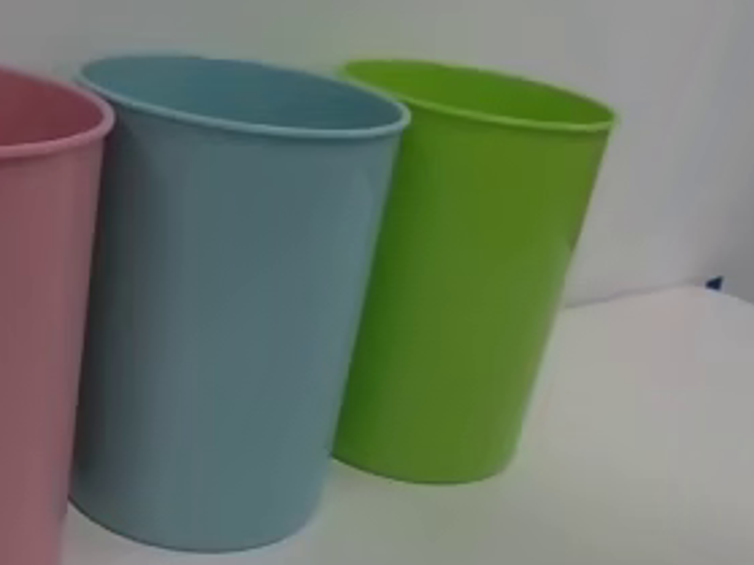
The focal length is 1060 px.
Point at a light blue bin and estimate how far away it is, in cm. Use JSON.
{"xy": [233, 244], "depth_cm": 47.3}
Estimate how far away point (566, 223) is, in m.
0.592
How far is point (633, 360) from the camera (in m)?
0.867
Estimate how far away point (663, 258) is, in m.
1.016
